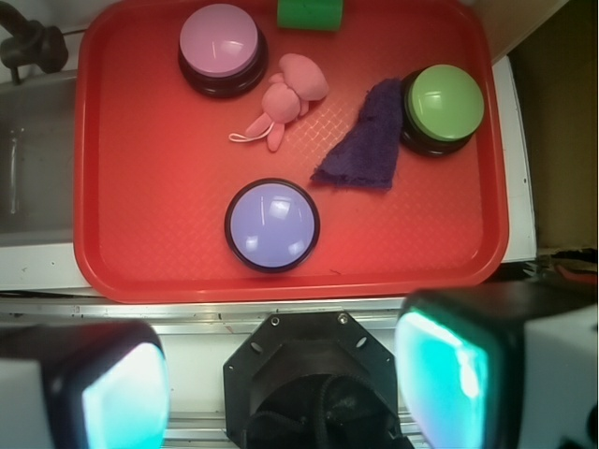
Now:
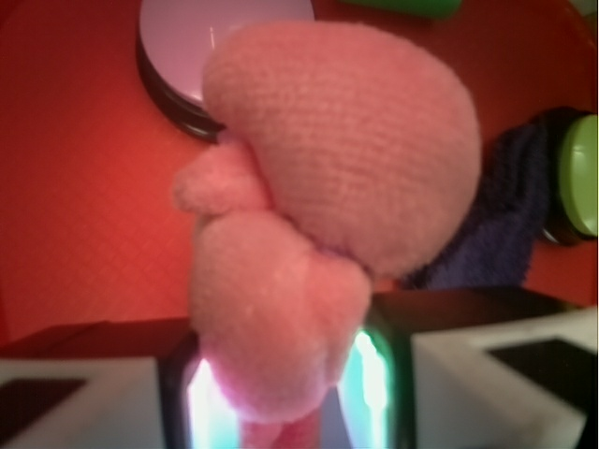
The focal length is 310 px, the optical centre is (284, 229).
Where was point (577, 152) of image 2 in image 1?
[417, 88]
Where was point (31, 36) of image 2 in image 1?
[128, 51]
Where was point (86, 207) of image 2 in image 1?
[150, 131]
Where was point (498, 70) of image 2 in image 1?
[380, 56]
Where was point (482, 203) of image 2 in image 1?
[358, 122]
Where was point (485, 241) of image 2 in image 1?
[360, 142]
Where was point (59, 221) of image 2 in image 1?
[136, 138]
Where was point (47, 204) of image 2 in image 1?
[131, 129]
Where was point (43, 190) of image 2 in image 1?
[130, 123]
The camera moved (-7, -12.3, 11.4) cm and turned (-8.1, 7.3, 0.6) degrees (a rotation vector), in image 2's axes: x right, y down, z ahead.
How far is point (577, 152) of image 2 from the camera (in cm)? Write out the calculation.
Match in image 1: (417, 88)
Lens distortion: too large to triangulate
Estimated depth: about 14.5 cm
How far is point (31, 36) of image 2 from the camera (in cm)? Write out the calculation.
Match in image 1: (128, 51)
Lens distortion: too large to triangulate
Estimated depth: about 13.5 cm
